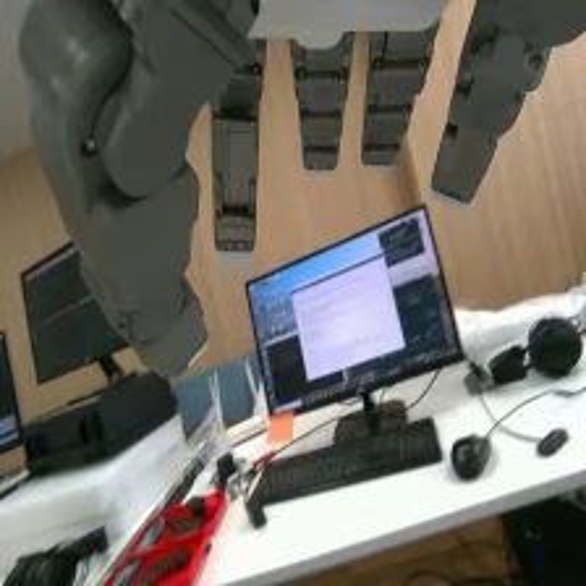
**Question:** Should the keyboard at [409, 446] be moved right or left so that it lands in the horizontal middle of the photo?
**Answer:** left

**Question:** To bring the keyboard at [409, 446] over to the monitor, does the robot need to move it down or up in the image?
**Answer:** up

